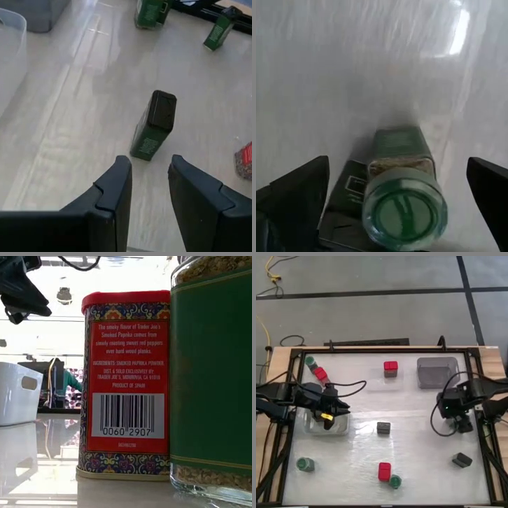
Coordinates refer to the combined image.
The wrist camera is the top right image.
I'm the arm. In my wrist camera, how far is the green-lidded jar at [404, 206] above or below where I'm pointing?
down 0.018 metres
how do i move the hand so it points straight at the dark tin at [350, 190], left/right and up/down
left 0.031 metres, then down 0.049 metres
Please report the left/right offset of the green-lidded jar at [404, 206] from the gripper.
right 0.002 metres
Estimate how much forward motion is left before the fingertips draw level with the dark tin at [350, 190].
~0.048 metres
